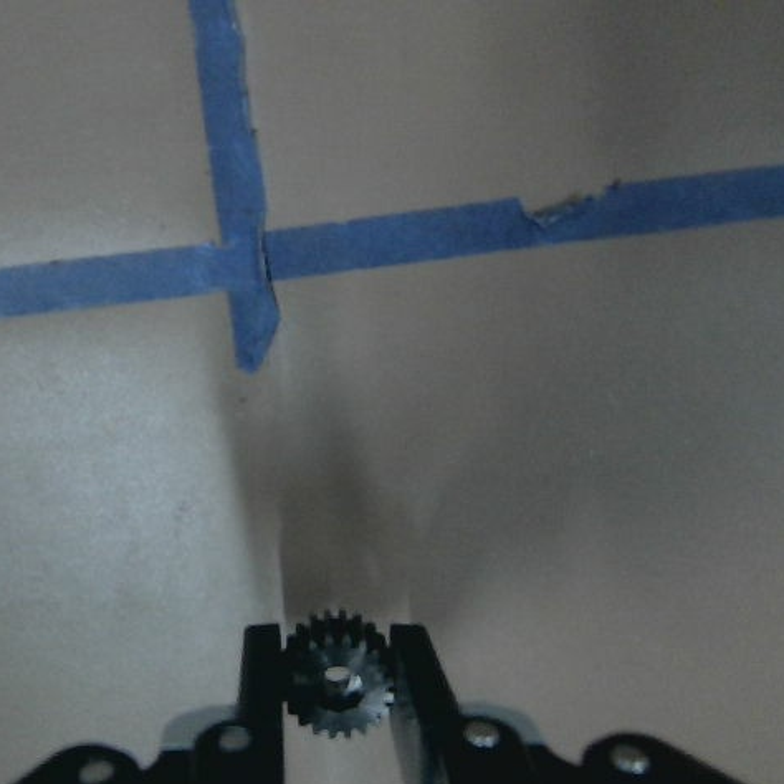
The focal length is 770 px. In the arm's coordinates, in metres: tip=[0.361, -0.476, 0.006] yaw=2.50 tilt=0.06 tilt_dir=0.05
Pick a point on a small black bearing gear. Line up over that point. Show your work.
Small black bearing gear: at (338, 677)
Going straight down, the gripper lands at: (334, 673)
Gap right in the picture ≈ 0.000 m
Gap up in the picture ≈ 0.009 m
Picture right, in the arm's axes = (cos(yaw), sin(yaw)) = (cos(2.50), sin(2.50)) = (-0.801, 0.598)
Picture up, in the arm's axes = (-sin(yaw), cos(yaw)) = (-0.598, -0.801)
Move = gap right × picture right + gap up × picture up = 0.000 × (-0.801, 0.598) + 0.009 × (-0.598, -0.801) = (-0.005, -0.007) m
New position = tip + move = (0.361, -0.476) + (-0.005, -0.007) = (0.356, -0.483) m
Distance to move = √((-0.005)² + (-0.007)²) = 0.009 m
Lined up before moving (within 0.02 m)? 0.009 < 0.02, so yes
